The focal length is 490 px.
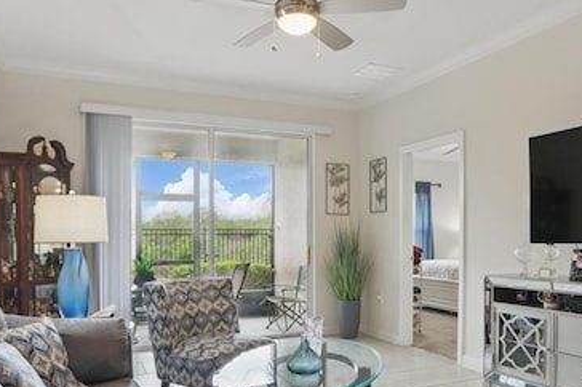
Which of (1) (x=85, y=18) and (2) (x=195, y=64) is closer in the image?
(1) (x=85, y=18)

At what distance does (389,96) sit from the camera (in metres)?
5.45

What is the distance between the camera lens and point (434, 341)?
5207 mm

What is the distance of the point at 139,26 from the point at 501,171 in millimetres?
3026

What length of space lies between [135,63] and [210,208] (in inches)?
63.4

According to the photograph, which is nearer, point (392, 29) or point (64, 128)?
point (392, 29)

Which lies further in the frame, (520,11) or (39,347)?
(520,11)

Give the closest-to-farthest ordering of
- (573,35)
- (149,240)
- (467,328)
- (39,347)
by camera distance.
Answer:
(39,347) → (573,35) → (467,328) → (149,240)

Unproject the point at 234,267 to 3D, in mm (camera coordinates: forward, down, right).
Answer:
(5307, 829, -612)

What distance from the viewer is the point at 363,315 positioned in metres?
5.64

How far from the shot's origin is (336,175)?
232 inches

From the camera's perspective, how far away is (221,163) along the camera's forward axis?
18.0 ft

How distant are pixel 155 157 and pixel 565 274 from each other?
3982 mm

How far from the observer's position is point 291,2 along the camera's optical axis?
2.84 m

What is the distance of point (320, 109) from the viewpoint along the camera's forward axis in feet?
19.3

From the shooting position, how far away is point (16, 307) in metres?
3.90

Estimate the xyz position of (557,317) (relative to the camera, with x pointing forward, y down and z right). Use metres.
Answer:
(2.89, 0.77, 1.66)

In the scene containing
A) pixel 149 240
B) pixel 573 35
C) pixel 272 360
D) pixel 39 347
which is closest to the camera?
pixel 39 347

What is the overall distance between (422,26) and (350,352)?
251 centimetres

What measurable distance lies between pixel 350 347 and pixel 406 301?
2.44 metres

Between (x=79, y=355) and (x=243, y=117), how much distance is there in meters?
3.58

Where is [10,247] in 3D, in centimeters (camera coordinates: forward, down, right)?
(390, 44, -219)

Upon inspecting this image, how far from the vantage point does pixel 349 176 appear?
5.95 m
